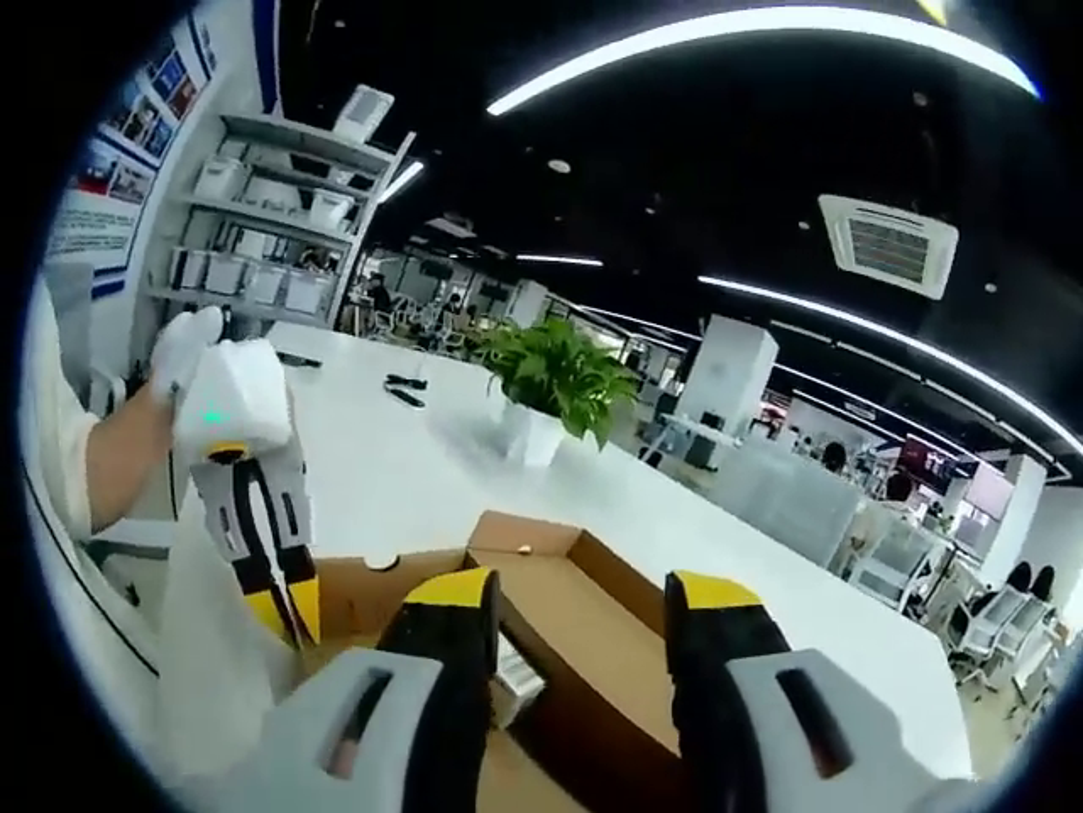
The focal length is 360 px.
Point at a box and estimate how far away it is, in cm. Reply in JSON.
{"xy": [576, 627], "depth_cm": 24.5}
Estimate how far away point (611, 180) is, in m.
2.805
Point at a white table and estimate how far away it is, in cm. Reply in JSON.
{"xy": [440, 475], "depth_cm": 58.1}
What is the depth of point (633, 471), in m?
1.046
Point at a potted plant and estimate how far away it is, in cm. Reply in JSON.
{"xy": [550, 388], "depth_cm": 71.1}
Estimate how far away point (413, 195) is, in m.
3.842
